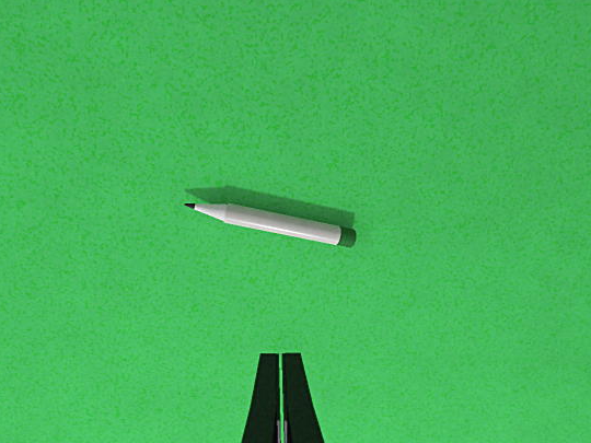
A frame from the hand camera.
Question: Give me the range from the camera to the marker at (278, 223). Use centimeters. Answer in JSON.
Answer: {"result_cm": 22.7}

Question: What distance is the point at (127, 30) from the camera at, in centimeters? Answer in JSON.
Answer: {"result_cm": 18.5}

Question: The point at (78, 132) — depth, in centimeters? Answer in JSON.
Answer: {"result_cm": 20.2}

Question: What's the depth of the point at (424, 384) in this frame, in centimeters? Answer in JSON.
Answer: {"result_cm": 31.8}

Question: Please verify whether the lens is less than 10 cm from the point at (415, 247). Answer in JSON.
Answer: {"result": false}

